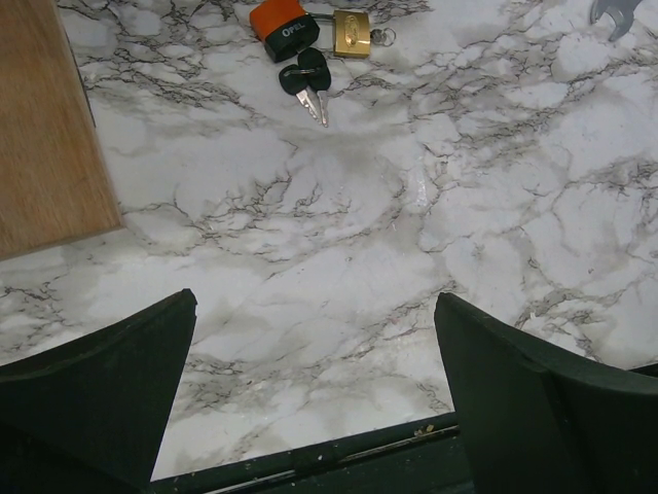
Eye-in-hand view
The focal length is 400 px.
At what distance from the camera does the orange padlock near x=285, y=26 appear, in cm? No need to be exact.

32cm

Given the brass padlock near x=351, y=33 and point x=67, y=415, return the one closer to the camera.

Point x=67, y=415

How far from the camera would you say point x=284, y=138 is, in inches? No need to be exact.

13in

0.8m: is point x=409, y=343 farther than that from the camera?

Nope

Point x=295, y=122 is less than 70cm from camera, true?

Yep

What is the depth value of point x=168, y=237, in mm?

317mm

